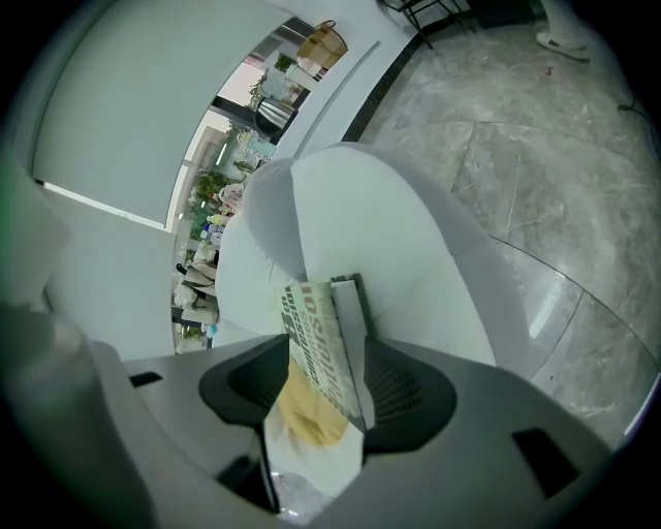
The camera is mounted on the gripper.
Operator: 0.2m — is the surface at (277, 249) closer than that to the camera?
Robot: no
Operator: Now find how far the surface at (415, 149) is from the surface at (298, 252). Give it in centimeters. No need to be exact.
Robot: 60cm
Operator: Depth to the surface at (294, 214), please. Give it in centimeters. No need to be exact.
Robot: 28cm
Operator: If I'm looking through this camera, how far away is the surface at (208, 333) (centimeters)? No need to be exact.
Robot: 94cm
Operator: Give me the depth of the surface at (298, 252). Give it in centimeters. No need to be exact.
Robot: 33cm
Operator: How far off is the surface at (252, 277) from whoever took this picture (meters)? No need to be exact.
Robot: 0.47m
